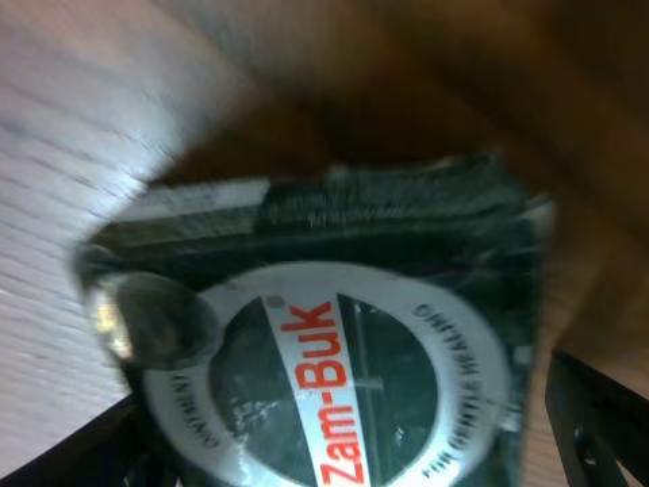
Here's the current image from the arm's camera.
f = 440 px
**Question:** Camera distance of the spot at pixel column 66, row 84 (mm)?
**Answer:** roughly 70 millimeters

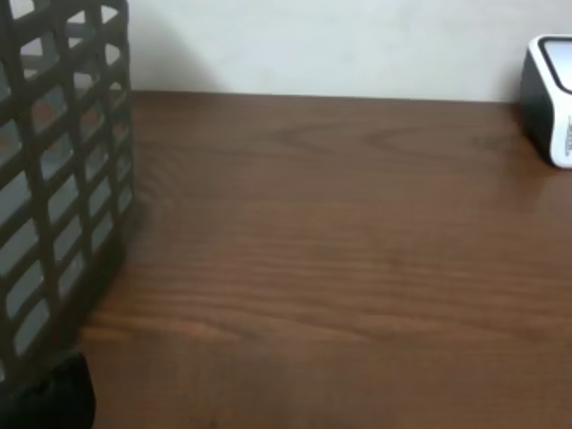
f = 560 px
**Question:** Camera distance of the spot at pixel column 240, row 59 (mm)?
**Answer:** roughly 586 millimeters

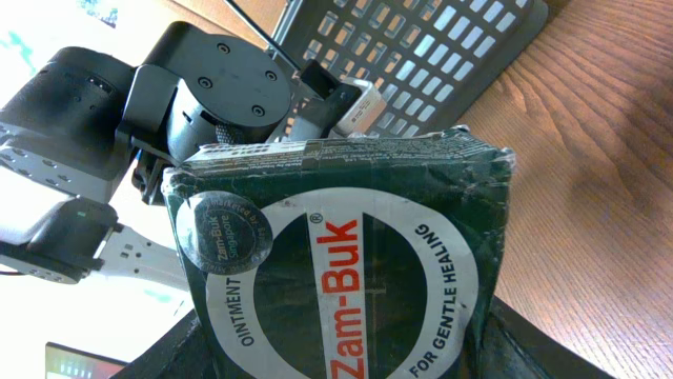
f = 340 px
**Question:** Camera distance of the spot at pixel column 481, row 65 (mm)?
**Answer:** roughly 433 millimeters

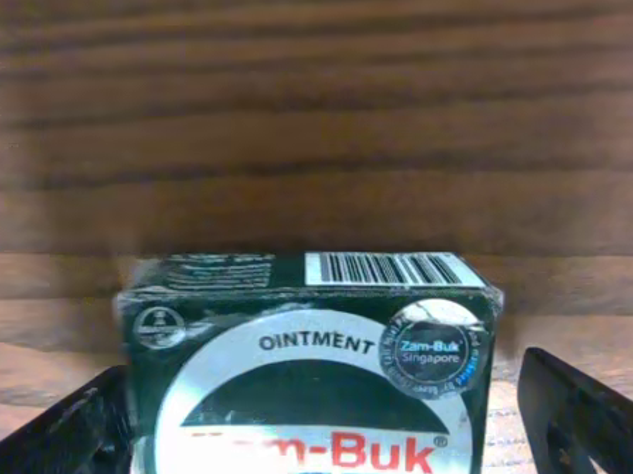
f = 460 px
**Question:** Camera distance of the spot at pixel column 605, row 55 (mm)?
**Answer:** roughly 88 millimeters

